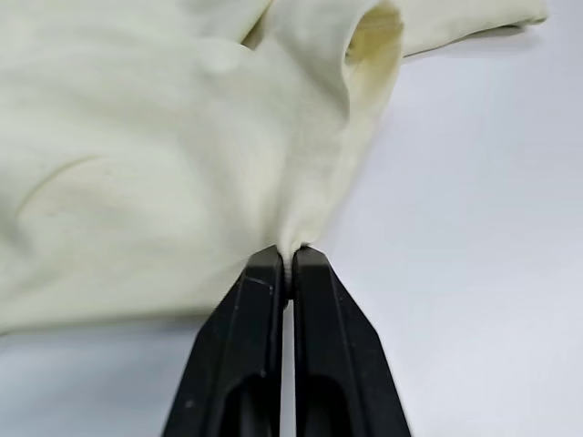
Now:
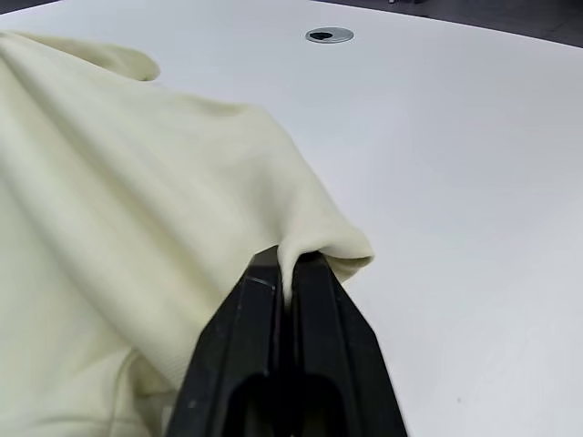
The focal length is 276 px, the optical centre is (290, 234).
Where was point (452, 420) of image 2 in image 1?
[520, 245]
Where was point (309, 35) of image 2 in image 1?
out of view
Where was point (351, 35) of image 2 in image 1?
out of view
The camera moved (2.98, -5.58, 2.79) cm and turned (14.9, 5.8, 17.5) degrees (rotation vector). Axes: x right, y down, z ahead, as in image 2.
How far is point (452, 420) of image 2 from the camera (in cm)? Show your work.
Match in image 1: (520, 245)
Lens distortion: small
With the camera's turn undone = (520, 245) rotated by (-14.9, -5.8, -17.5) degrees = (482, 252)
Parallax in y = 252 − 420 = -168 px
Pixels from centre = 252 − 234 = 18 px
Depth = (focal length × move down − pixels from centre × move ahead) / parallax = (276 × (-5.58) − 18 × 2.79) / (-168) = (-1540.08 − 50.22) / (-168) = -1590.3 / (-168) = 9.5 cm
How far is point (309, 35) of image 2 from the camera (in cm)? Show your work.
Match in image 1: out of view, so can't triangulate
Depth by eye ≈ 35.0 cm
